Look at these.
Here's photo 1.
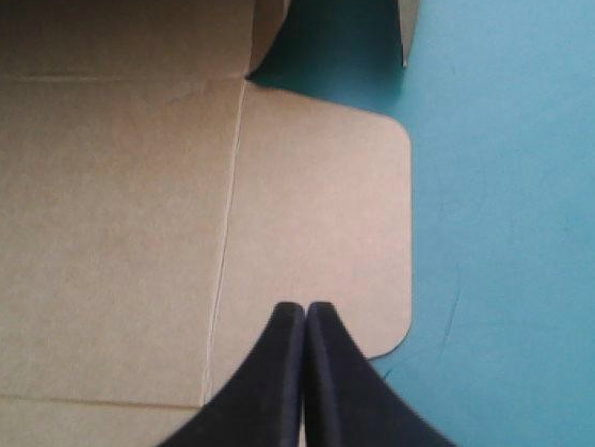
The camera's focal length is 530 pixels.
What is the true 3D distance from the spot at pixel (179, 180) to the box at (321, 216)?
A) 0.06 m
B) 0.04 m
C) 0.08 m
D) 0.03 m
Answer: C
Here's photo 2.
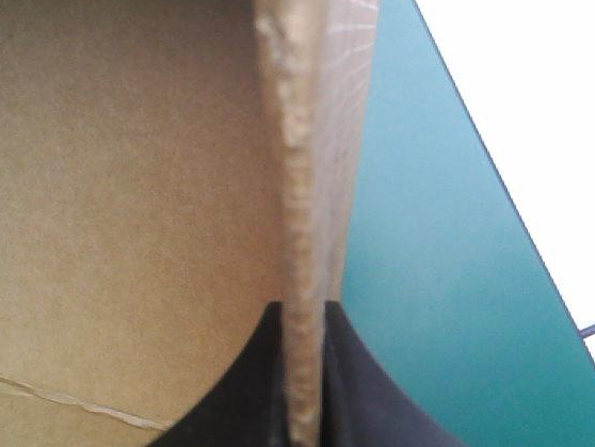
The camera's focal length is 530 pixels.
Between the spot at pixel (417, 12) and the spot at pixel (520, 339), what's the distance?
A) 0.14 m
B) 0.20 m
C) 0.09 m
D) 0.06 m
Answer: B
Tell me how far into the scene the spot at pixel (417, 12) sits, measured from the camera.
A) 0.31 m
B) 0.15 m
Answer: A
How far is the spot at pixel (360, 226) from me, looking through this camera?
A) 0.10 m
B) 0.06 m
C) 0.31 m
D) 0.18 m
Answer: C
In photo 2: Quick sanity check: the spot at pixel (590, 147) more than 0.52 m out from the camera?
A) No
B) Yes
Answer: A
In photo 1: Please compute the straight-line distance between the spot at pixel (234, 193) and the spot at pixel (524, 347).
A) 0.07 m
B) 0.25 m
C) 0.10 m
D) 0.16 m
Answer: D
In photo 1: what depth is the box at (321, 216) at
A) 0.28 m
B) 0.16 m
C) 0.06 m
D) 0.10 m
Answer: A
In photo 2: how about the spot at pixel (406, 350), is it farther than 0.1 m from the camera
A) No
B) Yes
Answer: B
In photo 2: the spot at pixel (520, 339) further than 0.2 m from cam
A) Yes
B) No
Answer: A
